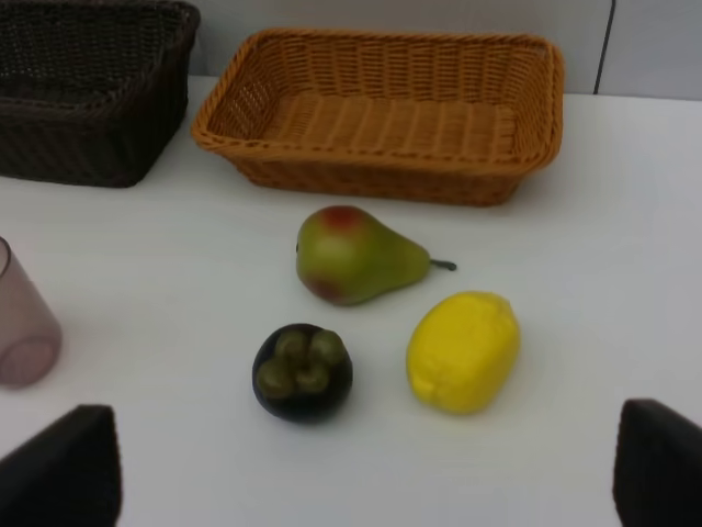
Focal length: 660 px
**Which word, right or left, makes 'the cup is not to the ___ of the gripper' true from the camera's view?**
Right

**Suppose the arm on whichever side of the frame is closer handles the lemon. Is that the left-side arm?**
No

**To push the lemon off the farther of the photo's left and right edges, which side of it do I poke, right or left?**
Right

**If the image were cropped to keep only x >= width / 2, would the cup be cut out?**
Yes

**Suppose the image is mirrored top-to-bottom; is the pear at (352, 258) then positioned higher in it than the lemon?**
No

